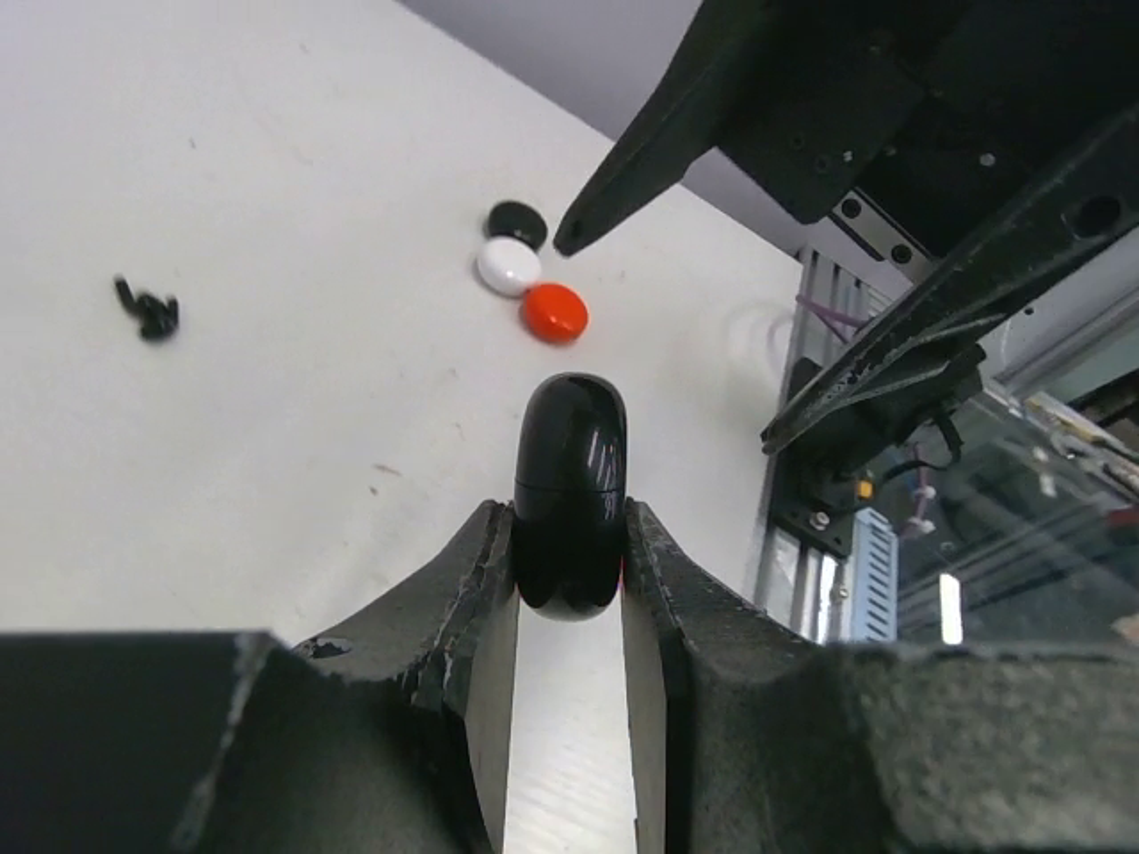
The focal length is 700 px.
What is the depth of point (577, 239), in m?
0.172
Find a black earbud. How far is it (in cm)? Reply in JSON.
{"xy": [566, 538], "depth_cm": 12.5}
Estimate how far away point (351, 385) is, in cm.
41.6
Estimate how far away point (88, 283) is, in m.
0.380
